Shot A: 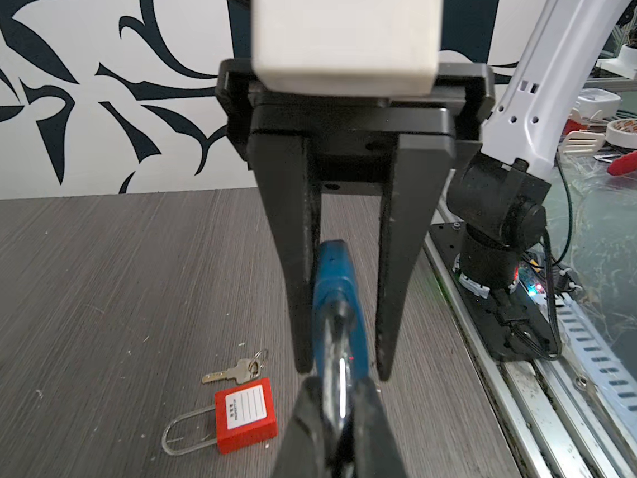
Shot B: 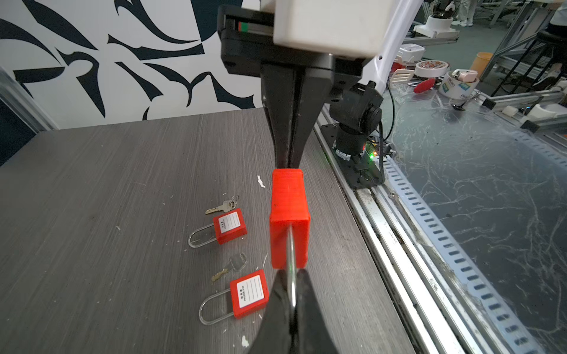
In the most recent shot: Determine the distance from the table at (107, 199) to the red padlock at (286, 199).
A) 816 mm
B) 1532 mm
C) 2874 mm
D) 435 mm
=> D
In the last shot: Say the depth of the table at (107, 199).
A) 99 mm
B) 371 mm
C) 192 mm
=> B
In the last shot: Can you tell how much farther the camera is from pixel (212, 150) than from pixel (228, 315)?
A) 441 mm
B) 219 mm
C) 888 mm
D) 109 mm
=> B
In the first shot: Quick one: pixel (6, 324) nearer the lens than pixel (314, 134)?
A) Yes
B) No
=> B
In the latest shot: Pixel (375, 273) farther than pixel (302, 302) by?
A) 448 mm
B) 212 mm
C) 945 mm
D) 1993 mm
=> B
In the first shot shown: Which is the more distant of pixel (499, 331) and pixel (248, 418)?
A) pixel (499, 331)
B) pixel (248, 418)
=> A
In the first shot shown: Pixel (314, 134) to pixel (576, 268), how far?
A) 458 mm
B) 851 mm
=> A
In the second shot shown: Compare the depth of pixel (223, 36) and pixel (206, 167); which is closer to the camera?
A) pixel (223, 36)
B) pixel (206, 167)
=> A
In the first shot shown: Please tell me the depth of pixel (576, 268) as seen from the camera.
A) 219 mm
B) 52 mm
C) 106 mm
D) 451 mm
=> D
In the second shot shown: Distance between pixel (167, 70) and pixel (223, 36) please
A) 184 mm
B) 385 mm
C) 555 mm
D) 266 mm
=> C
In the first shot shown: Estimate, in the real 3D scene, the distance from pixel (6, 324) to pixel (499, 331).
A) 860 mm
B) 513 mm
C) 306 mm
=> B
